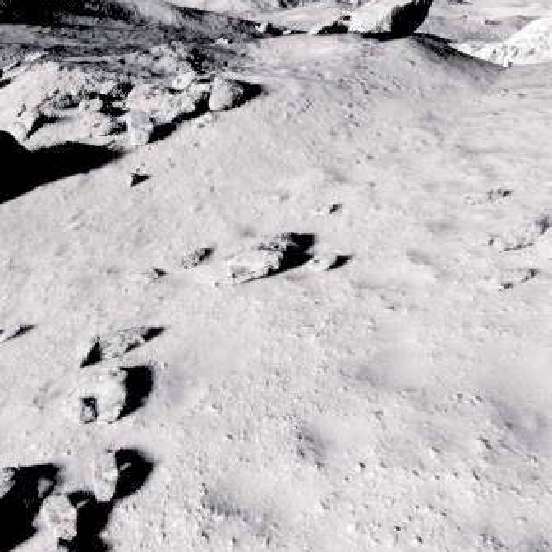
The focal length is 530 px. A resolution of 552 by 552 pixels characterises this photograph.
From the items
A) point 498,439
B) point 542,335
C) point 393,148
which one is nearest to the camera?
point 498,439

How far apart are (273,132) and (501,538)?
1450 centimetres

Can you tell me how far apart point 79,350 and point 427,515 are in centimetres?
585

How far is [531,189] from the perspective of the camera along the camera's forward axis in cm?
959

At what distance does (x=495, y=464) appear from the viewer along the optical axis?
181 inches

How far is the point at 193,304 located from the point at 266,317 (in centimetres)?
159

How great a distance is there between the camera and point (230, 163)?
609 inches

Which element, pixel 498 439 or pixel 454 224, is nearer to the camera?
pixel 498 439

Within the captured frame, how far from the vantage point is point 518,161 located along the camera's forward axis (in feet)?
36.4

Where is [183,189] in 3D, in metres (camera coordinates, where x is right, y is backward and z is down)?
(-2.48, -14.39, -2.28)

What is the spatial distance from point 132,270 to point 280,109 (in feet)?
32.1

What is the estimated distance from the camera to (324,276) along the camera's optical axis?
872 cm

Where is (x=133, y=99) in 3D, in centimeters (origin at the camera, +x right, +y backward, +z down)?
(-525, -2014, -649)

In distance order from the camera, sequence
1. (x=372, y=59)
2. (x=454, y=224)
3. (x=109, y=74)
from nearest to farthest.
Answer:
(x=454, y=224) → (x=372, y=59) → (x=109, y=74)

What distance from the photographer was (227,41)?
206 ft

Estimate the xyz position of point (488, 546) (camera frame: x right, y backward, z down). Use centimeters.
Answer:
(168, -397, 213)

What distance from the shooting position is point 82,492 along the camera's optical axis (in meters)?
5.67

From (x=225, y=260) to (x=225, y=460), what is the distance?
4628mm

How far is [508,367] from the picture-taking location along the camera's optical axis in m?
5.64

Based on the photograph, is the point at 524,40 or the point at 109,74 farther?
the point at 109,74

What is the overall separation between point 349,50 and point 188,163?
1349cm

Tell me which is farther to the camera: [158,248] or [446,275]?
[158,248]

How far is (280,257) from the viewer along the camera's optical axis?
9.18 meters
